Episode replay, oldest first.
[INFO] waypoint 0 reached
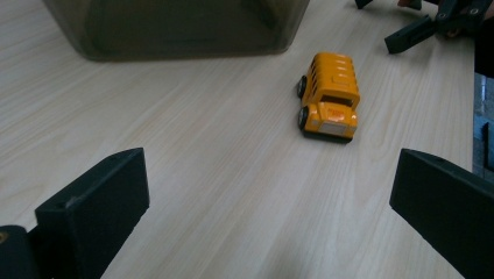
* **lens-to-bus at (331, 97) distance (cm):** 18
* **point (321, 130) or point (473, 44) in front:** point (321, 130)
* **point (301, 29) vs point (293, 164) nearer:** point (293, 164)
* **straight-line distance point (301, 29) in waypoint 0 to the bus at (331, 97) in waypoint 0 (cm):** 14
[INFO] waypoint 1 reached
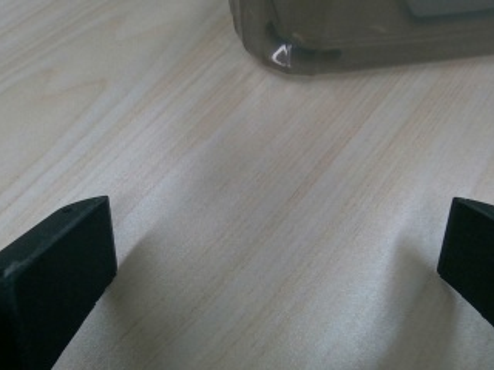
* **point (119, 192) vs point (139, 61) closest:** point (119, 192)
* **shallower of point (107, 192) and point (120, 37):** point (107, 192)
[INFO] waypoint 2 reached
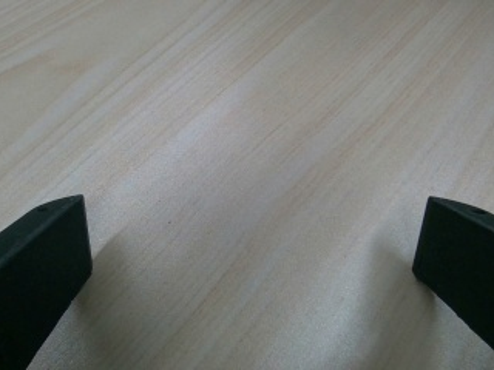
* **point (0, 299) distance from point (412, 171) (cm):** 12
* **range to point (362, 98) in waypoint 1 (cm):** 13
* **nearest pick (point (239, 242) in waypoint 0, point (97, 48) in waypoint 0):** point (239, 242) in waypoint 0
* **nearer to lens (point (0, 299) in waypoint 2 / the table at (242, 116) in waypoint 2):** point (0, 299) in waypoint 2
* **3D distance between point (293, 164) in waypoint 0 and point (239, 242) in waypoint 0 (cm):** 6
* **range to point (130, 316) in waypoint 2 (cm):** 9
